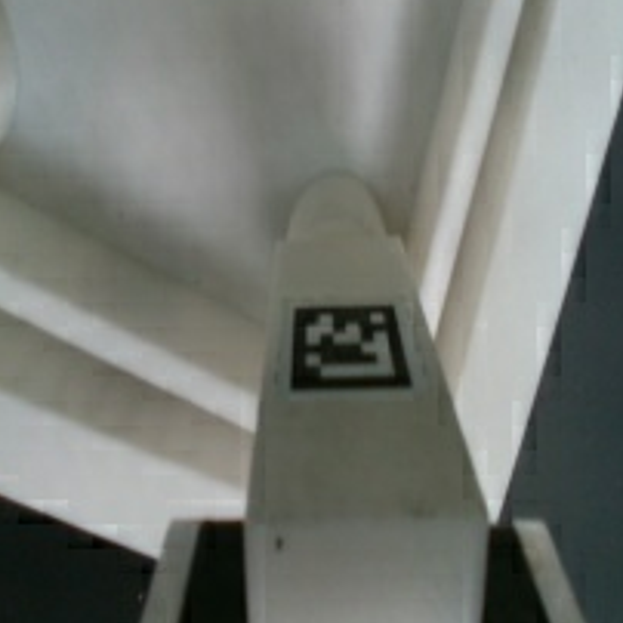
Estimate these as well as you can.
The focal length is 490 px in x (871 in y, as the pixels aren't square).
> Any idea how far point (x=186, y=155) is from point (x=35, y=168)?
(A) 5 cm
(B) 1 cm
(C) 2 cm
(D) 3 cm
(A) 5 cm
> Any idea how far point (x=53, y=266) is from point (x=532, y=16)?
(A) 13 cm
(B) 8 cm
(A) 13 cm
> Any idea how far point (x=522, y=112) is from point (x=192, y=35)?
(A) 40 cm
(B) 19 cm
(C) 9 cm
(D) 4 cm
(C) 9 cm
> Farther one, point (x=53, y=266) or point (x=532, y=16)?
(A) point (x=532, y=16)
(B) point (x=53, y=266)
(B) point (x=53, y=266)
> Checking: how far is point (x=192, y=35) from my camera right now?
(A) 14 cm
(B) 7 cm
(A) 14 cm
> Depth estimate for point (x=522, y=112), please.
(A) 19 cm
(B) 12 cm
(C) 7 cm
(B) 12 cm
